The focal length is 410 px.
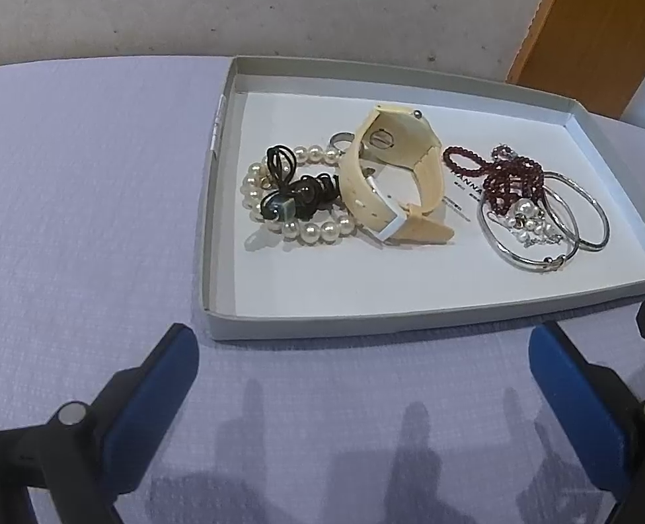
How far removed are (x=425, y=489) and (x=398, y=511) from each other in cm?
1.4

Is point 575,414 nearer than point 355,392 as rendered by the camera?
Yes

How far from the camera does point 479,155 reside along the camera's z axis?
26.4cm

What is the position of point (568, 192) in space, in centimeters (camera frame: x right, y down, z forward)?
(18.1, -4.8, 25.8)

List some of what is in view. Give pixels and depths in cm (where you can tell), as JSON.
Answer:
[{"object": "chain", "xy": [526, 221]}, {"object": "lilac table", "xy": [4, 215]}, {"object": "pearl bracelet", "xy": [301, 231]}, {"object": "dark red bead necklace", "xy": [506, 175]}, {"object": "cream watch", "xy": [400, 175], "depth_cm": 24.0}, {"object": "shallow grey tray", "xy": [367, 324], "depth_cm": 16.4}]

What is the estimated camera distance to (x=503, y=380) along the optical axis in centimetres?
17.4

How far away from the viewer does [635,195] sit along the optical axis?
243 millimetres

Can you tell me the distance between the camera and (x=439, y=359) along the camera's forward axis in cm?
17.8

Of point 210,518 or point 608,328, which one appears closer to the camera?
point 210,518

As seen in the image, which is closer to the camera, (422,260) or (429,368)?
(429,368)

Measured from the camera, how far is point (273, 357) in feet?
0.556

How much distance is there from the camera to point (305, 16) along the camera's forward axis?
11.42 inches

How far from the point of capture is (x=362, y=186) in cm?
19.1

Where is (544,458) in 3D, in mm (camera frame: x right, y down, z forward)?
(98, 94, 152)

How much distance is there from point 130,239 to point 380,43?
262 millimetres

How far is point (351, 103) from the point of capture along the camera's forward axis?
10.89 inches

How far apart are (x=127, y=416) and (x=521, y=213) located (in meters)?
0.237

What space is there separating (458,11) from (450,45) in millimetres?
35
